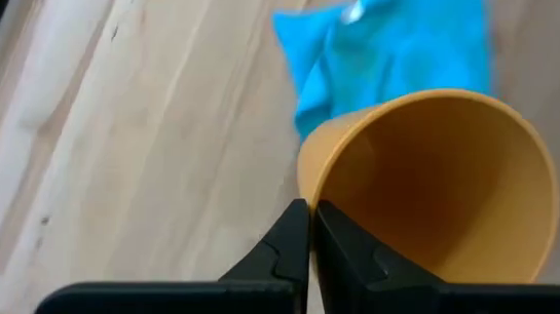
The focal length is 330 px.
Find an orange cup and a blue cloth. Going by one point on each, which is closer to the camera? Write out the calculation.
Orange cup: at (431, 162), depth ≈ 15.3 cm
Blue cloth: at (412, 47), depth ≈ 33.2 cm
Compare the depths: 15.3 < 33.2
Answer: orange cup
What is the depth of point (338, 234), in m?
0.079
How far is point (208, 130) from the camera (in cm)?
33.6
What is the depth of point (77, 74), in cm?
33.1
